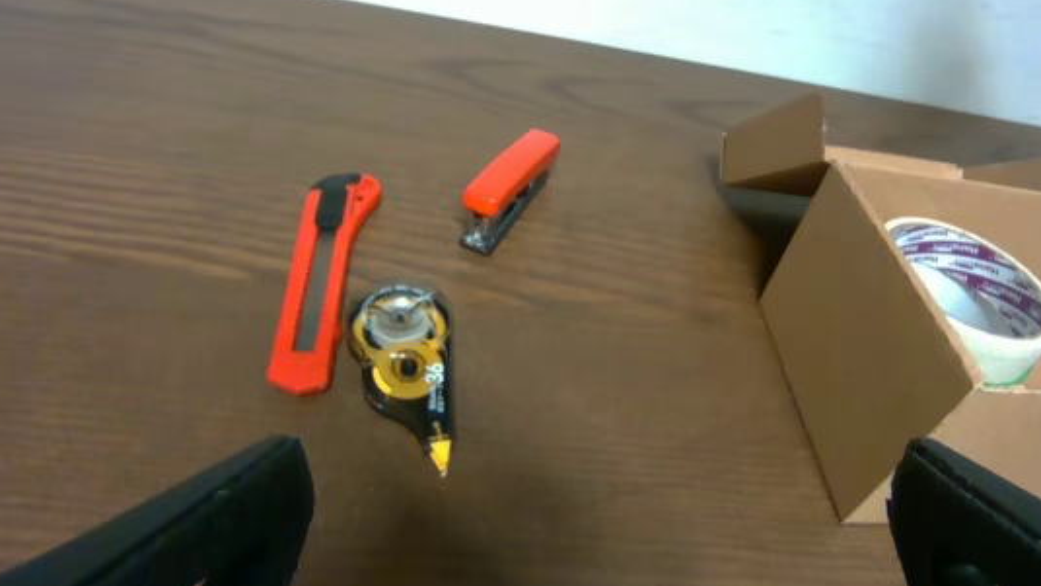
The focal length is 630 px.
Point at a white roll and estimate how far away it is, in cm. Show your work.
Position in the image: (995, 300)
Edges: (944, 224), (1034, 363)
Apparent span = sqrt((1034 - 944)^2 + (363 - 224)^2) = 166 px
Actual span ≈ 8.2 cm
Depth = focal length * actual span / apparent span = 630 * 8.2 / 166 = 31.1 cm
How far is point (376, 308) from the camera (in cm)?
29.1
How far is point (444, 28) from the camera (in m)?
0.555
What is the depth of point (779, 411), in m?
0.312
